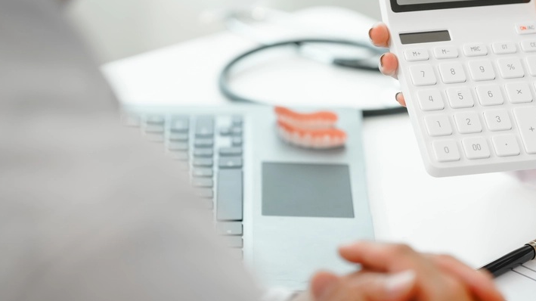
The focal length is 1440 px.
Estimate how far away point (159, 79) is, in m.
1.265
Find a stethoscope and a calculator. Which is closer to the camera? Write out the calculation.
Stethoscope: at (337, 60), depth ≈ 131.4 cm
Calculator: at (477, 66), depth ≈ 102.1 cm
Compare the depths: 102.1 < 131.4
Answer: calculator
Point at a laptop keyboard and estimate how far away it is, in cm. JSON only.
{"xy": [205, 160], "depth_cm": 106.6}
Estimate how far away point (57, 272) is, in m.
0.645
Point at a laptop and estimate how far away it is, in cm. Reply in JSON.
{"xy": [268, 186], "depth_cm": 104.2}
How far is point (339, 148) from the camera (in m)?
1.113
